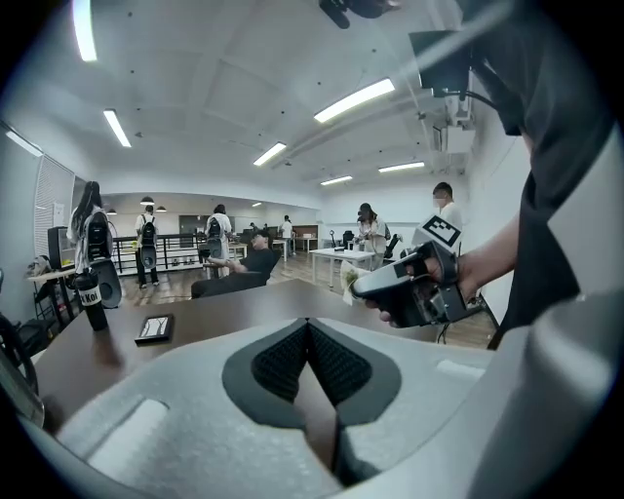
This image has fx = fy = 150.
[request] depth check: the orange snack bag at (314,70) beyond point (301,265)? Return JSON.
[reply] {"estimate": null}
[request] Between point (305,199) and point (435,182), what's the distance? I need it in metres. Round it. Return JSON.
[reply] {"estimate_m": 5.0}
